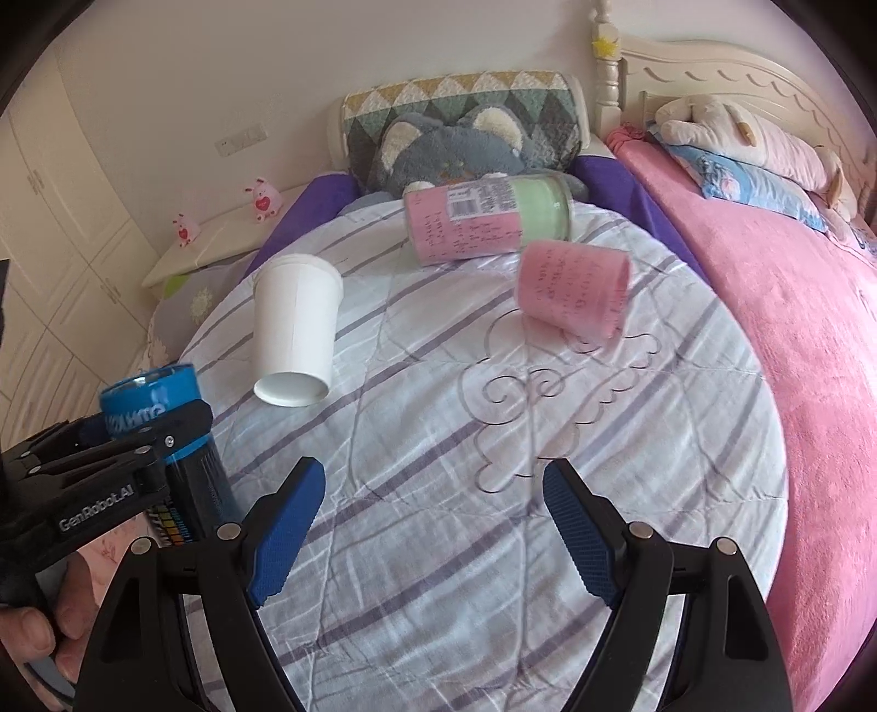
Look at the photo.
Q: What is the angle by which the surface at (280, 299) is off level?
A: 17°
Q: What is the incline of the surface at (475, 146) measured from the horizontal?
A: 51°
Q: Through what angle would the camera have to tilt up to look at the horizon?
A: 52°
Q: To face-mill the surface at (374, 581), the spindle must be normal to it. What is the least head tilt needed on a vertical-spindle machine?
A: 0°
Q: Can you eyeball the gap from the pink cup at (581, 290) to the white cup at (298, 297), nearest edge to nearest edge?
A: 123 mm
